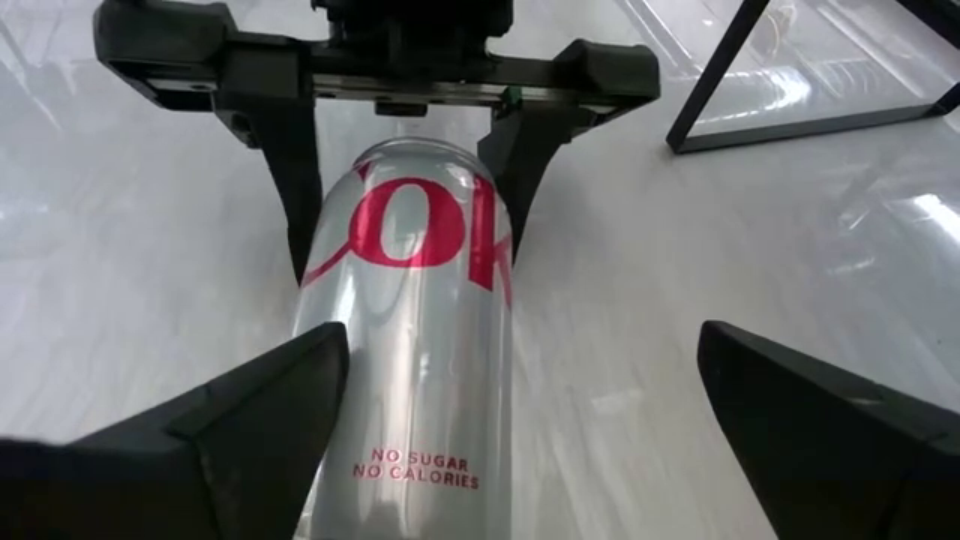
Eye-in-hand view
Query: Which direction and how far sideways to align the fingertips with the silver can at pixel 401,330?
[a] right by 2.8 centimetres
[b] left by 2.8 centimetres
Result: [b]
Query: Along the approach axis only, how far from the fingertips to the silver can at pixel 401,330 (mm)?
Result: 5 millimetres
